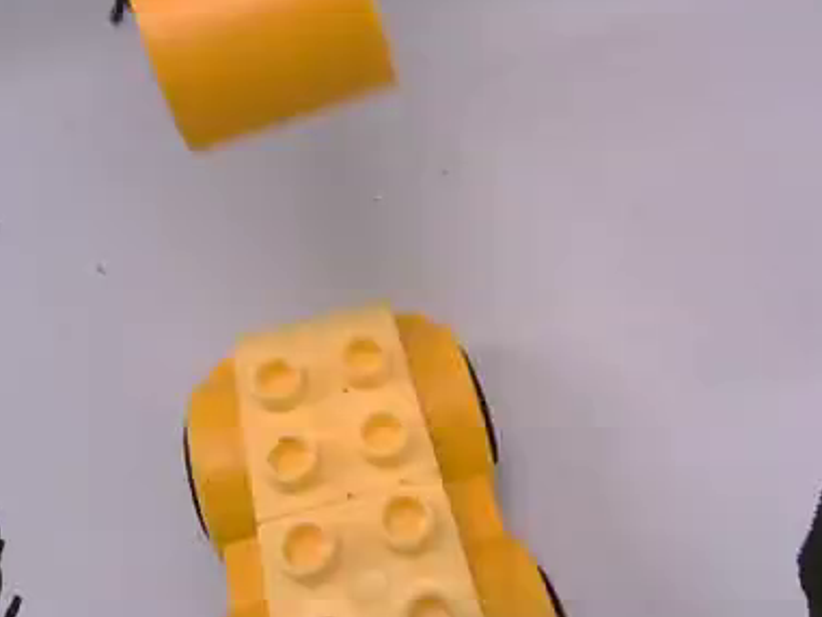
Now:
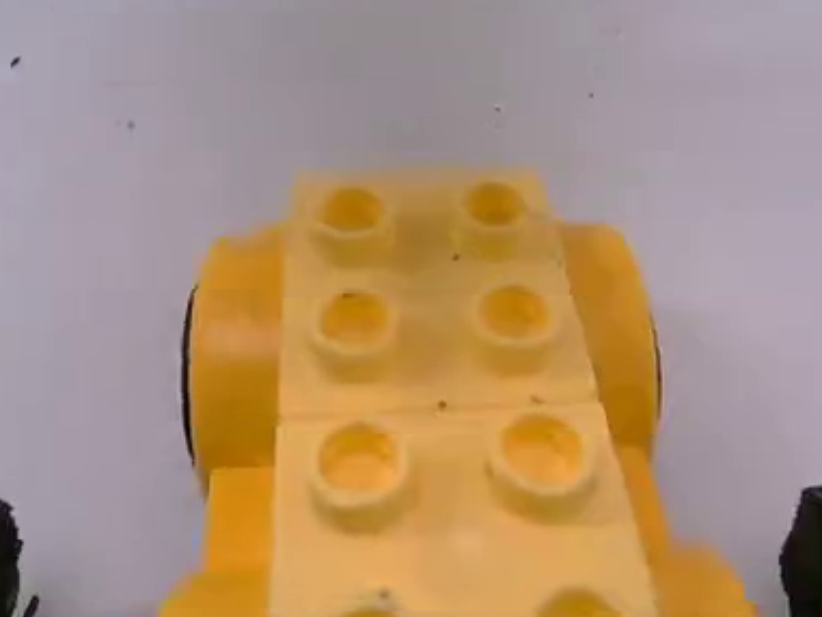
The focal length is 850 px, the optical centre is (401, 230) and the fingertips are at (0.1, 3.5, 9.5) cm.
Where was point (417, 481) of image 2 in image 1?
[339, 549]
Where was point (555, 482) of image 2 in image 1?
[413, 533]
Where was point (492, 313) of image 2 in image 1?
[369, 434]
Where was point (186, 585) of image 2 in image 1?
out of view
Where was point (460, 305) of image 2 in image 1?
[350, 430]
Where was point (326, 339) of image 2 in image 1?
[274, 471]
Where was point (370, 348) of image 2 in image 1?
[300, 472]
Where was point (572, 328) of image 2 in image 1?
[418, 431]
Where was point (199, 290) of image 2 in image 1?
[189, 427]
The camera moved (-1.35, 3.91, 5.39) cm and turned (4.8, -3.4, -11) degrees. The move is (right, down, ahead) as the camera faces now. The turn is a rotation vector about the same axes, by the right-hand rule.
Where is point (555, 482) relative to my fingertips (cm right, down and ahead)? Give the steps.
Same point in image 1: (413, 533)
Lens distortion: small
Corrected for the turn = (413, 533) rotated by (-4.8, 3.4, 11) degrees = (397, 617)
Parallax in x = 397 − 555 = -158 px
Pixels from centre = 397 − 401 = -4 px
Depth = (focal length × move right − pixels from centre × move ahead) ÷ parallax = (850 × (-1.35) − (-4) × 5.39) ÷ (-158) = (-1147.5 − (-21.56)) ÷ (-158) = -1125.94 ÷ (-158) = 7.1 cm
Right of the camera = (x − centre x) × depth ÷ focal length = (555 − 401) × 7.1 ÷ 850 = 1.3 cm
Down from the camera = (y − centre y) × depth ÷ focal length = (482 − 230) × 7.1 ÷ 850 = 2.1 cm
From the fingertips = (right, down, depth) − fingertips = (1.3, 2.1, 7.1) − (0.1, 3.5, 9.5) = (1.2, -1.4, -2.4) cm
Between the fingers? no
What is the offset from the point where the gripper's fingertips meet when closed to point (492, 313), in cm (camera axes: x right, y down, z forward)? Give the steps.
Same point in image 1: (369, 434)
Lens distortion: small
Corrected for the turn = (369, 434) rotated by (-4.8, 3.4, 11) degrees = (373, 505)
Parallax in y = 505 − 313 = 192 px
Pixels from centre = 505 − 230 = 275 px
Depth = (focal length × move down − pixels from centre × move ahead) ÷ parallax = (850 × 3.91 − 275 × 5.39) ÷ 192 = (3323.5 − 1482.25) ÷ 192 = 1841.25 ÷ 192 = 9.6 cm
Right of the camera = (x − centre x) × depth ÷ focal length = (492 − 401) × 9.6 ÷ 850 = 1.0 cm
Down from the camera = (y − centre y) × depth ÷ focal length = (313 − 230) × 9.6 ÷ 850 = 0.9 cm
From the fingertips = (right, down, depth) − fingertips = (1.0, 0.9, 9.6) − (0.1, 3.5, 9.5) = (0.9, -2.6, 0.1) cm
Between the fingers? no
